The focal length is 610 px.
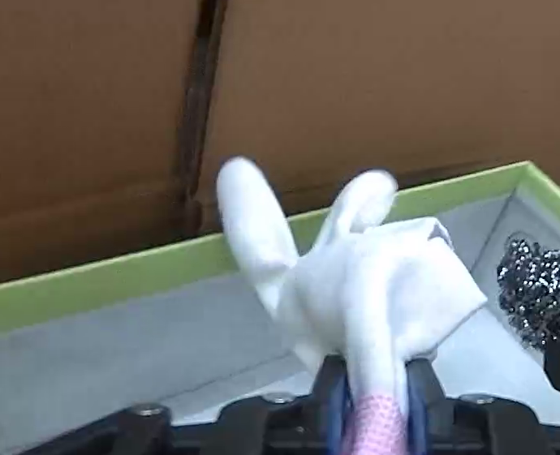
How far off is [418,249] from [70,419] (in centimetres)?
14.4

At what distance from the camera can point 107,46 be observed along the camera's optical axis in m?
0.19

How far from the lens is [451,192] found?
266 millimetres

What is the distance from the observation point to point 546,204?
0.918ft

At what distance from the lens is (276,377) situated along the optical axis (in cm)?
27.1

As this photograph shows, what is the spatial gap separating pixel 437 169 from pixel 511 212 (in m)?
0.05

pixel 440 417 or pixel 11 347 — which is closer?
pixel 440 417

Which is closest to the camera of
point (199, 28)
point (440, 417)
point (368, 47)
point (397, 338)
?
point (440, 417)

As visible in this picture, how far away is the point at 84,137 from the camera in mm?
204

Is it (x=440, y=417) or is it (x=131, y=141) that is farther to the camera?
(x=131, y=141)

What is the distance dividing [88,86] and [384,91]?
131mm

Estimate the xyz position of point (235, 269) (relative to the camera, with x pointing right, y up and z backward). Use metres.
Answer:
(-0.016, -0.015, -0.215)

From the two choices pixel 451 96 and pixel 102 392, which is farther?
pixel 451 96

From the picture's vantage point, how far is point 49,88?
185mm

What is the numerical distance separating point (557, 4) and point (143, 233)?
9.45 inches

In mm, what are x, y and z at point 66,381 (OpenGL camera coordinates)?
(-75, -53, -197)

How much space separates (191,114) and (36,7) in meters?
0.07

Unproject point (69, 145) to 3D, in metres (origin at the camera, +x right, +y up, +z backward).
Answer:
(-0.075, 0.028, -0.202)

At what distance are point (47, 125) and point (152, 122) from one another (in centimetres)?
4.0

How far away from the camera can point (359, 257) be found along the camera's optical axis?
0.15 m

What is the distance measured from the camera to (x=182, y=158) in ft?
0.77

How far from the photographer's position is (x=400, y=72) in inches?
10.21

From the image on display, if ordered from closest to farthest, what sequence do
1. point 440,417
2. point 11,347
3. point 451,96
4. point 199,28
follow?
point 440,417 < point 11,347 < point 199,28 < point 451,96
